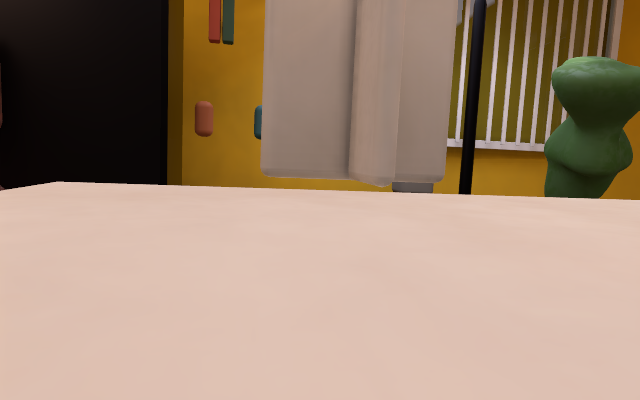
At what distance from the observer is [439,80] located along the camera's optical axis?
41.64 inches

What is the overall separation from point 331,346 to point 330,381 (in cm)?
1.4

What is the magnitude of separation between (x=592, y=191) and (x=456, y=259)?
6.583ft

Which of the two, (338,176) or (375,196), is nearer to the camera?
(375,196)

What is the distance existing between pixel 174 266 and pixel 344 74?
93.7cm

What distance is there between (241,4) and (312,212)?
2.451 meters

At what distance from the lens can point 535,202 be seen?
45.0 centimetres

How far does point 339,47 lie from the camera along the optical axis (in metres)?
1.006

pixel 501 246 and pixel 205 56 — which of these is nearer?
pixel 501 246

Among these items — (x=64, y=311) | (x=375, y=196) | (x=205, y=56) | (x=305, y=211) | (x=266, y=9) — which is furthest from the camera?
(x=205, y=56)

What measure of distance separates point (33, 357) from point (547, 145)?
2168mm

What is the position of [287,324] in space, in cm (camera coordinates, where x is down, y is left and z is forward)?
(2.9, 0.8, 9.8)

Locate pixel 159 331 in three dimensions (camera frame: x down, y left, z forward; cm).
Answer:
(2.8, 3.5, 9.1)

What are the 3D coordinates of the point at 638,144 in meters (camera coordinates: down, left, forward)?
(-0.392, -2.248, 2.979)

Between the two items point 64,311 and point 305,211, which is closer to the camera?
point 64,311

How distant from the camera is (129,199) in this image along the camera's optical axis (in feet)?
1.036

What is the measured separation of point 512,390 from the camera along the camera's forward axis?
7.4 cm

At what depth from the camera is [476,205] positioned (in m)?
0.390

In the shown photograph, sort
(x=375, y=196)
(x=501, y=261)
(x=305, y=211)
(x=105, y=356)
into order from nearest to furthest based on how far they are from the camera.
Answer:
(x=105, y=356) → (x=501, y=261) → (x=305, y=211) → (x=375, y=196)

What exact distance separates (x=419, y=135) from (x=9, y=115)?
156.9 centimetres

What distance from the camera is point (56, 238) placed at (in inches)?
6.92

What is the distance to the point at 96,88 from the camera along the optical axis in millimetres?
1676

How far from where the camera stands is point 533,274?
154mm
